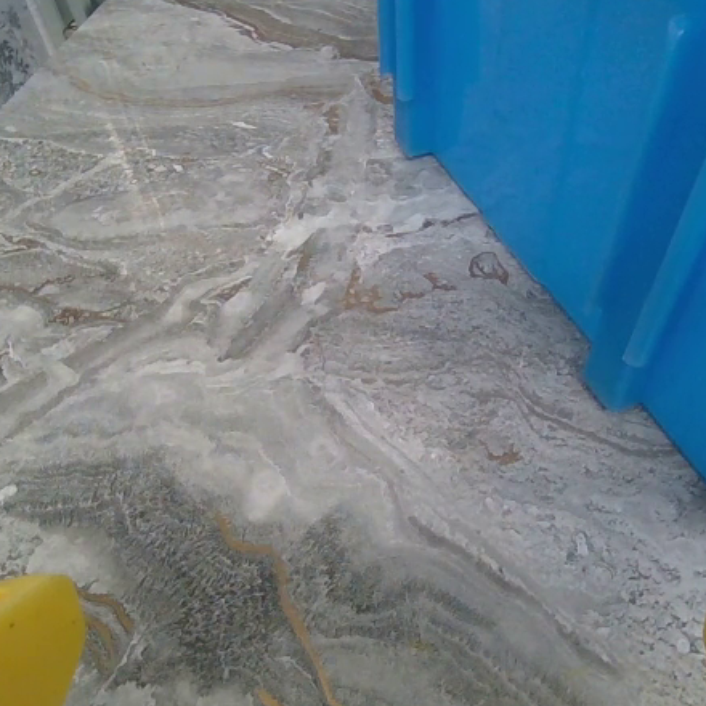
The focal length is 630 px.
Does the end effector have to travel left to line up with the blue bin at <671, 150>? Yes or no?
No.
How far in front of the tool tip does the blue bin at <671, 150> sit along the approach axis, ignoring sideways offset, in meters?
0.063m.
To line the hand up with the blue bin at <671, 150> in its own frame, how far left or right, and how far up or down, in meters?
Right: 0.055m / up: 0.058m.
